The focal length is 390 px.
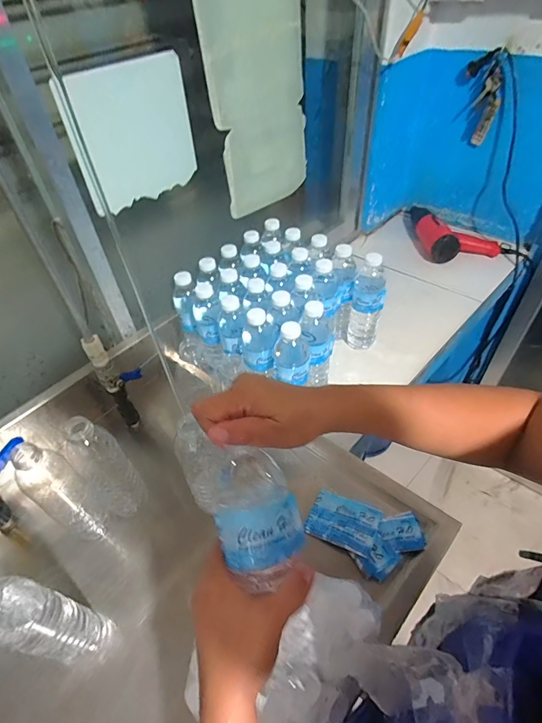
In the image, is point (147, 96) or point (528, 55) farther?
point (528, 55)

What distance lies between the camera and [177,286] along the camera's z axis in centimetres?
75.6

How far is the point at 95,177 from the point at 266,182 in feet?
1.154

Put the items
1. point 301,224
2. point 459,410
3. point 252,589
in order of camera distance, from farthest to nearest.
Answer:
point 301,224 > point 459,410 > point 252,589

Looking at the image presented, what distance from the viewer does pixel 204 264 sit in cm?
77.4

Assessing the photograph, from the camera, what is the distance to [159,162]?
682 millimetres

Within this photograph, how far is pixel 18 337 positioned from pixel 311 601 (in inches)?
24.18

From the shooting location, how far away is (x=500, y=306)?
1.210 meters

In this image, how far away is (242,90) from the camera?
0.734 meters

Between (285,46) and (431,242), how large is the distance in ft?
1.856

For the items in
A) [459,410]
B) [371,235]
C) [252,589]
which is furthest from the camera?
[371,235]

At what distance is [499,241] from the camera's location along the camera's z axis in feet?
3.681

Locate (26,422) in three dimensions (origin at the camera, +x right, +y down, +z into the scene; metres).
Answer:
(-0.397, 0.104, 0.621)

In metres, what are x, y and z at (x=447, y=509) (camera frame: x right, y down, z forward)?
(0.679, 0.576, 1.430)

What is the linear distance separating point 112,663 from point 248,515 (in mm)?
398

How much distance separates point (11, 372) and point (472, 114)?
46.06 inches

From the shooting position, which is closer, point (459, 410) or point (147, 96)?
point (459, 410)

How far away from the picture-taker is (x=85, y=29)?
2.691 ft

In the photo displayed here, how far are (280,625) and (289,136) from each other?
0.866m

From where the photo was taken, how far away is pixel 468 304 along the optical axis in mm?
986

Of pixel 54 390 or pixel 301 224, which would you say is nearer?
pixel 54 390

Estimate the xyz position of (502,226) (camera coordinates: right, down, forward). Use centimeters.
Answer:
(64.2, -36.0, 113.9)

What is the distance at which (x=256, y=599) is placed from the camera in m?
0.266
